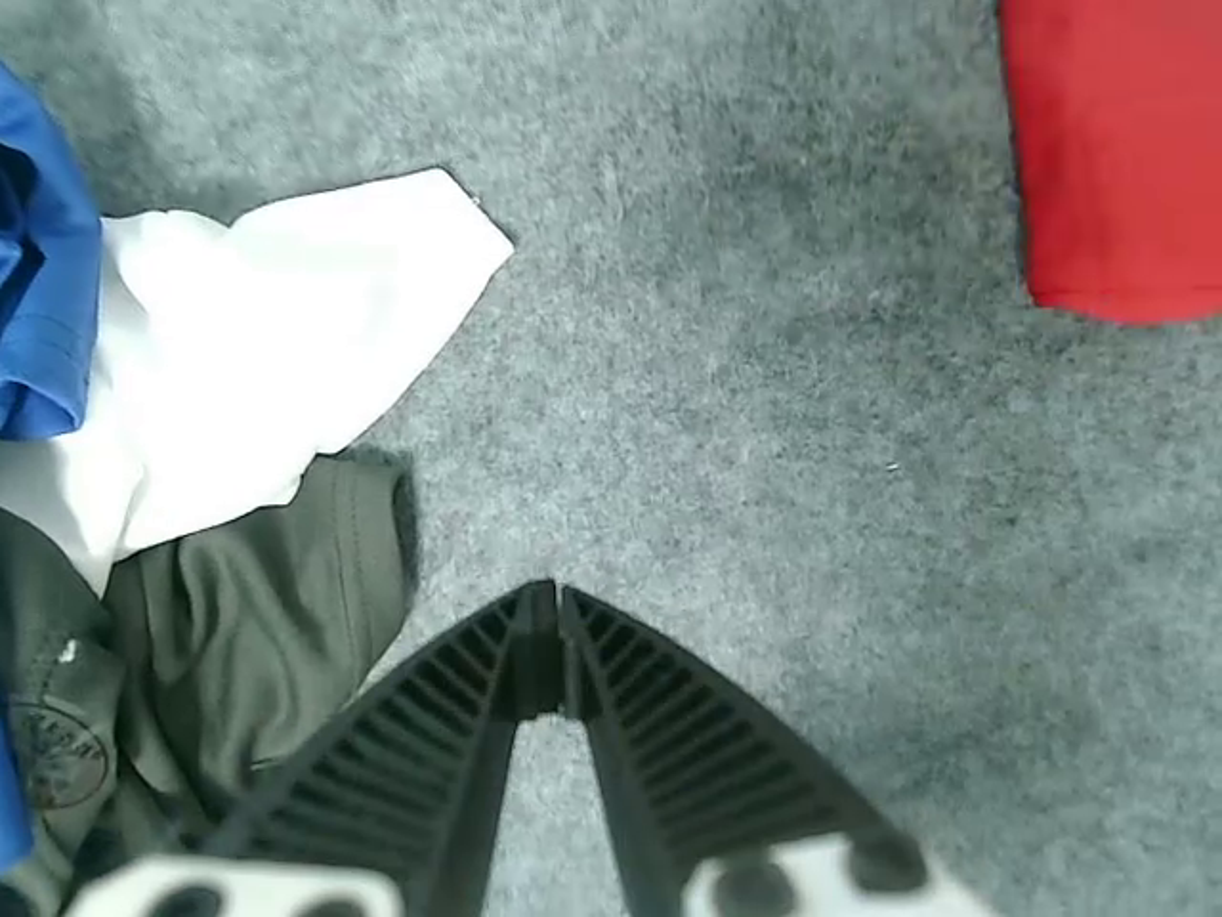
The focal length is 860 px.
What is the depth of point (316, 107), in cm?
23.9
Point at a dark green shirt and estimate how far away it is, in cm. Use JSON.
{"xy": [249, 629], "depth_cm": 24.3}
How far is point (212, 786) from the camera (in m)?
0.24
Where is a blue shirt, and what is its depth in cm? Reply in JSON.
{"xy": [41, 266], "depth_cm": 21.2}
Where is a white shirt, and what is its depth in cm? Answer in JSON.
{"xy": [249, 363], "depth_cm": 23.1}
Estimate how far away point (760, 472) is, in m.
0.24
